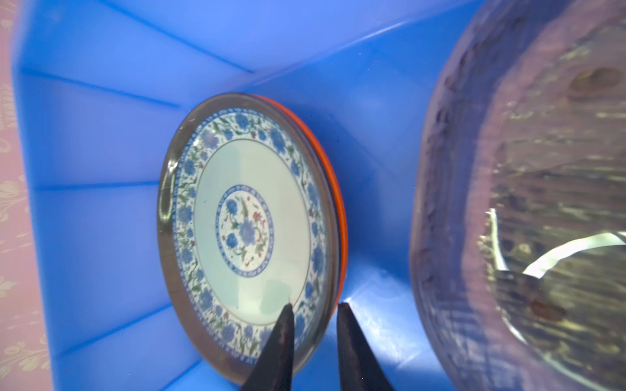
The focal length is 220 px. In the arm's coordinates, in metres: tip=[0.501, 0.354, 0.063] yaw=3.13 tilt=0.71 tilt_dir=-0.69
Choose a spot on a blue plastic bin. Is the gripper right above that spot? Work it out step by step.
Blue plastic bin: pixel (118, 64)
Where the gripper would land: (317, 311)
Error right in the image ≈ -0.104 m
Error up in the image ≈ 0.114 m
Image right, in the arm's axes = (cos(yaw), sin(yaw)) = (cos(3.13), sin(3.13)) = (-1.000, 0.012)
Image up, in the arm's axes = (-sin(yaw), cos(yaw)) = (-0.012, -1.000)
Move = error right * image right + error up * image up = -0.104 * (-1.000, 0.012) + 0.114 * (-0.012, -1.000) = (0.103, -0.115) m
New position = tip + move = (0.501, 0.354) + (0.103, -0.115) = (0.604, 0.239) m
Distance to move = sqrt(0.103^2 + (-0.115)^2) = 0.154 m
Lined up (within 0.02 m)? 0.154 >= 0.02, so no
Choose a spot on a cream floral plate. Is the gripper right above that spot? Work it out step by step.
Cream floral plate: pixel (248, 230)
Where the gripper would land: (317, 311)
Error right in the image ≈ -0.056 m
Error up in the image ≈ 0.026 m
Image right, in the arm's axes = (cos(yaw), sin(yaw)) = (cos(3.13), sin(3.13)) = (-1.000, 0.012)
Image up, in the arm's axes = (-sin(yaw), cos(yaw)) = (-0.012, -1.000)
Move = error right * image right + error up * image up = -0.056 * (-1.000, 0.012) + 0.026 * (-0.012, -1.000) = (0.056, -0.027) m
New position = tip + move = (0.501, 0.354) + (0.056, -0.027) = (0.557, 0.327) m
Distance to move = sqrt(0.056^2 + (-0.027)^2) = 0.062 m
Lined up (within 0.02 m)? 0.062 >= 0.02, so no
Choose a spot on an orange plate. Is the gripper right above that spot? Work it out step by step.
Orange plate: pixel (296, 120)
Where the gripper would land: (317, 311)
Error right in the image ≈ -0.015 m
Error up in the image ≈ 0.083 m
Image right, in the arm's axes = (cos(yaw), sin(yaw)) = (cos(3.13), sin(3.13)) = (-1.000, 0.012)
Image up, in the arm's axes = (-sin(yaw), cos(yaw)) = (-0.012, -1.000)
Move = error right * image right + error up * image up = -0.015 * (-1.000, 0.012) + 0.083 * (-0.012, -1.000) = (0.014, -0.083) m
New position = tip + move = (0.501, 0.354) + (0.014, -0.083) = (0.515, 0.271) m
Distance to move = sqrt(0.014^2 + (-0.083)^2) = 0.084 m
Lined up (within 0.02 m)? 0.084 >= 0.02, so no
